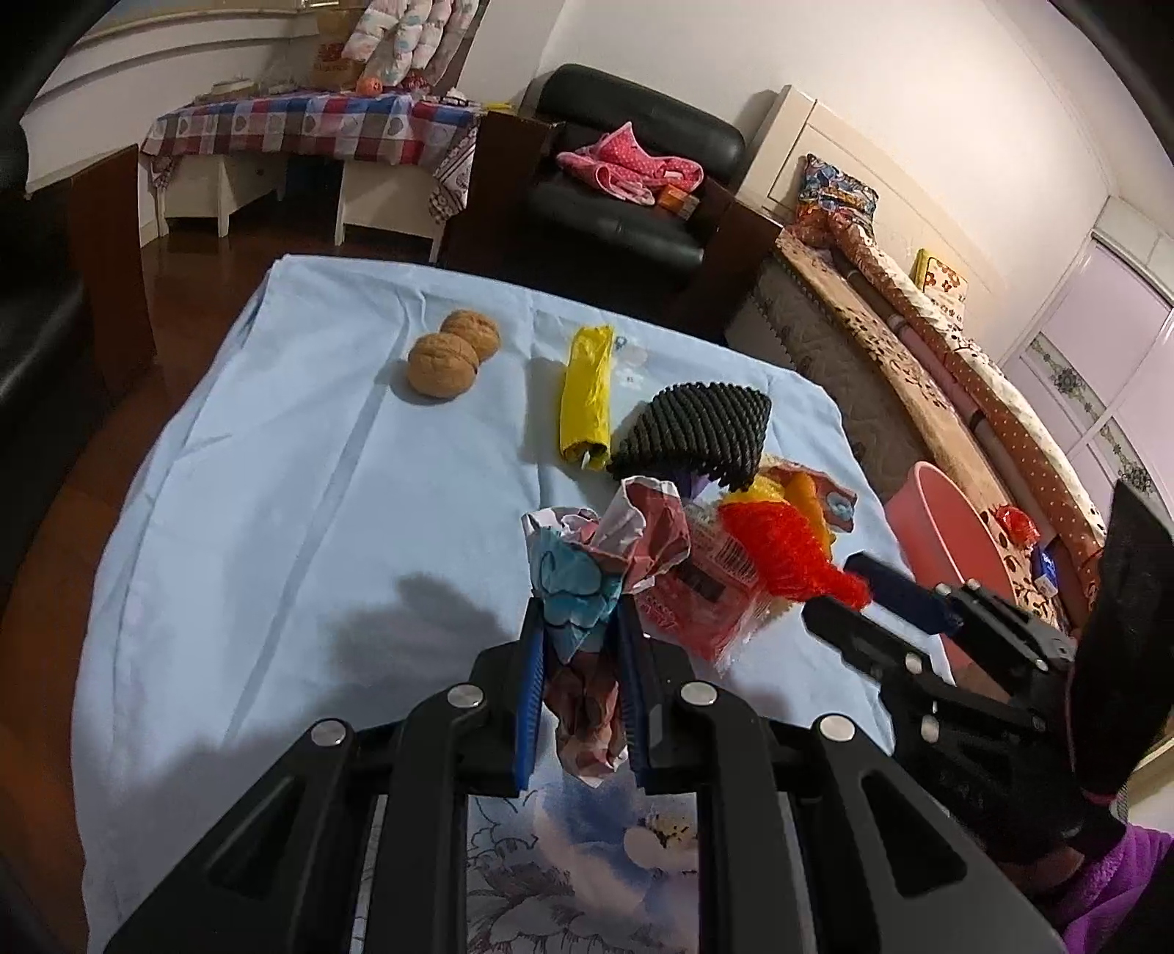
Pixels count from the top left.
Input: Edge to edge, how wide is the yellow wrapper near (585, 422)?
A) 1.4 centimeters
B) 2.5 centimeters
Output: B
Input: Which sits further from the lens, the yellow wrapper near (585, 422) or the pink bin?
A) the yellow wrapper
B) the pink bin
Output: B
